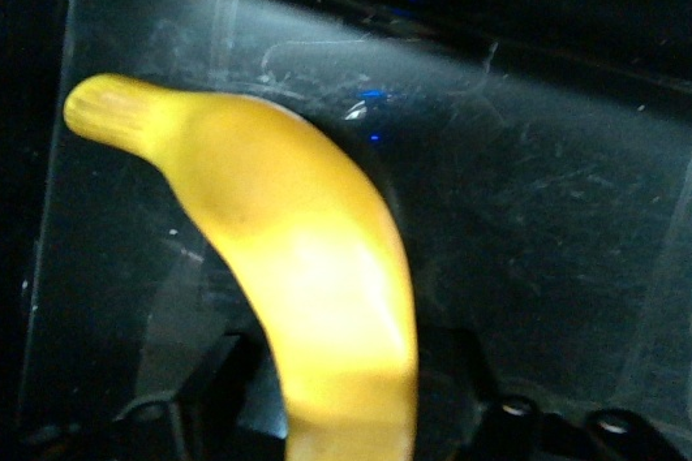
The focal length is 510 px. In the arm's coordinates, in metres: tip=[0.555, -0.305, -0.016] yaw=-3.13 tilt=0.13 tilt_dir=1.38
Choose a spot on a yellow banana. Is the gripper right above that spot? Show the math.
Yellow banana: at (300, 267)
Where the gripper would land: (350, 357)
Gap right in the image ≈ -0.006 m
Gap up in the image ≈ 0.050 m
Image right, in the arm's axes = (cos(yaw), sin(yaw)) = (cos(-3.13), sin(-3.13)) = (-1.000, -0.012)
Image up, in the arm's axes = (-sin(yaw), cos(yaw)) = (0.012, -1.000)
Move = gap right × image right + gap up × image up = -0.006 × (-1.000, -0.012) + 0.050 × (0.012, -1.000) = (0.007, -0.050) m
New position = tip + move = (0.555, -0.305) + (0.007, -0.050) = (0.562, -0.355) m
Distance to move = √(0.007² + (-0.050)²) = 0.050 m
Lined up (within 0.02 m)? 0.050 ≥ 0.02, so no
